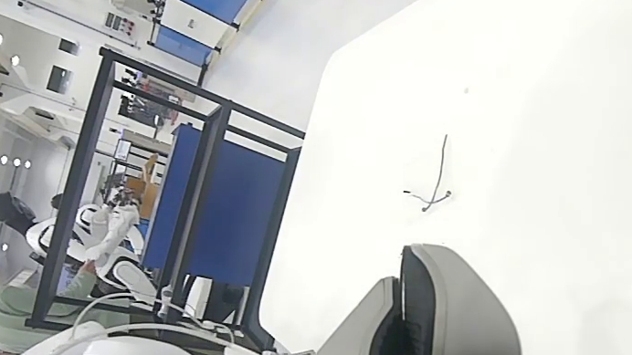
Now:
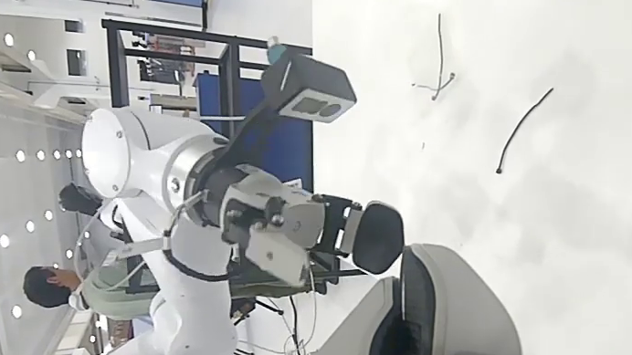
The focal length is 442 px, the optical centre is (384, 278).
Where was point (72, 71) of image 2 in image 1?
[51, 86]
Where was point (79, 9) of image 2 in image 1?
[80, 33]
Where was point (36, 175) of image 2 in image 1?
out of view
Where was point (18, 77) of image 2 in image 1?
out of view
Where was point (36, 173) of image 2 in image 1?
out of view
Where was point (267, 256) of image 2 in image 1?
moved
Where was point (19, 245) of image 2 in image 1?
out of view
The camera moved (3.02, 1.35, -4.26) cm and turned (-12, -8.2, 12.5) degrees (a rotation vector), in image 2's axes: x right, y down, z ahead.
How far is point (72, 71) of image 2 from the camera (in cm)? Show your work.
Match in image 1: (51, 86)
Lens distortion: too large to triangulate
Depth by eye ≈ 534.6 cm
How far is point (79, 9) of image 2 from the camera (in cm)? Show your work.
Match in image 1: (80, 33)
Lens distortion: too large to triangulate
Depth by eye ≈ 418.9 cm
